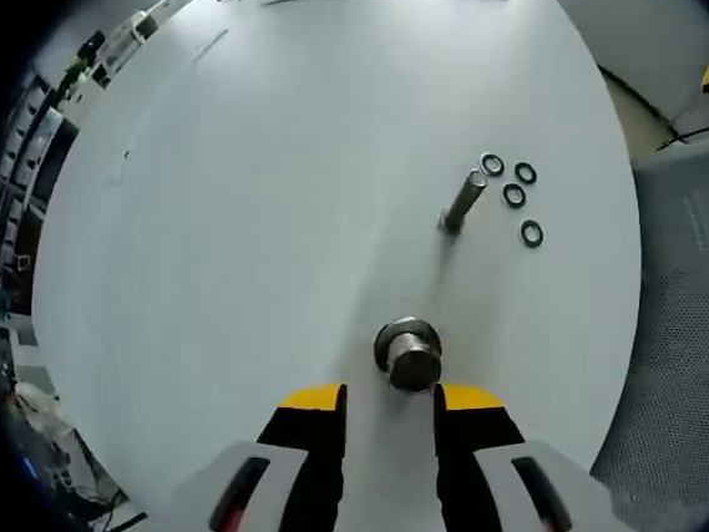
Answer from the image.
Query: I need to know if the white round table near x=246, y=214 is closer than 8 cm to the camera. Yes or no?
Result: no
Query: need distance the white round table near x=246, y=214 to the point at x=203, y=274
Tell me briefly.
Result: About 5.7 cm.
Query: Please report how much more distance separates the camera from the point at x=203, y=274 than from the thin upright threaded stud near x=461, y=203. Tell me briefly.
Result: The point at x=203, y=274 is 5.8 cm farther back.
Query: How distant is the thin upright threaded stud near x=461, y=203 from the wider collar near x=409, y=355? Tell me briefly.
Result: It comes to 8.0 cm.
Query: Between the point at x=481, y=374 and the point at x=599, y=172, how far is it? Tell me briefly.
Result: 21.1 cm
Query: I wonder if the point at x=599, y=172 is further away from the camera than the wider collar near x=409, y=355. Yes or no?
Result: yes
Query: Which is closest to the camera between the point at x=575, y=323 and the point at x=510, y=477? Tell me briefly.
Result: Going with the point at x=510, y=477.
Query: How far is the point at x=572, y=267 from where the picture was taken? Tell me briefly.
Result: About 14.4 cm.
